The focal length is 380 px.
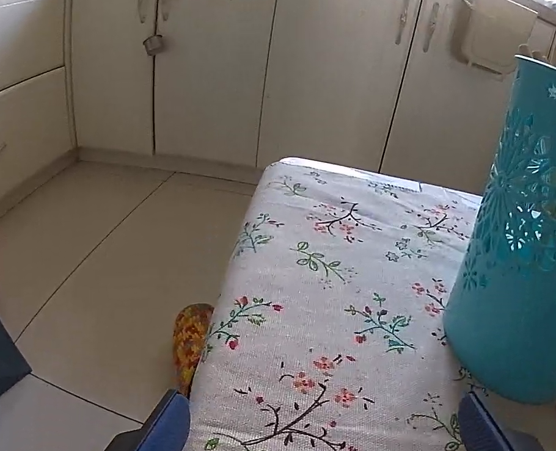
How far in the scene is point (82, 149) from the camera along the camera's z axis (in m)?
1.300

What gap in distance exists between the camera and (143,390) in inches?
23.47

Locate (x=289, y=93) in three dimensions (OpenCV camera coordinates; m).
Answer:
(0.024, -0.381, 1.034)

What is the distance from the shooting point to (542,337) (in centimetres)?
13.7

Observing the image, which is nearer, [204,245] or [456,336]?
[456,336]

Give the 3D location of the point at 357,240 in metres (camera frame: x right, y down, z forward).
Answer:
(0.057, 0.010, 0.267)

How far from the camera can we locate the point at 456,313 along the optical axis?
0.191m

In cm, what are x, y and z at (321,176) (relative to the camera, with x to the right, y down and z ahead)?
(3.9, -4.6, 34.5)

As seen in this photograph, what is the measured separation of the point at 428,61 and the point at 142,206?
0.900 m

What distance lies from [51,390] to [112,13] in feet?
3.553

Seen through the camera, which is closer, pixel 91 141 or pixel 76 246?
pixel 76 246

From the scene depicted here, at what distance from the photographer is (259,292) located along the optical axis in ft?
0.694

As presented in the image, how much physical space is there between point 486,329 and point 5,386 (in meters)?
0.786

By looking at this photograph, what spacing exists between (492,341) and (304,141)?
988 millimetres

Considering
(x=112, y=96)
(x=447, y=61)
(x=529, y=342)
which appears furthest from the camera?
(x=112, y=96)

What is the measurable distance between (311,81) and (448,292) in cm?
89.0

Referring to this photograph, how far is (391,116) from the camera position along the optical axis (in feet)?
3.246

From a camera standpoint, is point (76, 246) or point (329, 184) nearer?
point (329, 184)

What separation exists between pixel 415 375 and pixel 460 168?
38.41 inches

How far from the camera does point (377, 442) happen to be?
139 mm

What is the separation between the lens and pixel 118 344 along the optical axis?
0.672 meters

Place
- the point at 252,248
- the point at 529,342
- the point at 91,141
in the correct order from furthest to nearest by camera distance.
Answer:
the point at 91,141 → the point at 252,248 → the point at 529,342

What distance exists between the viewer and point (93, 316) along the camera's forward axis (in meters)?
0.727
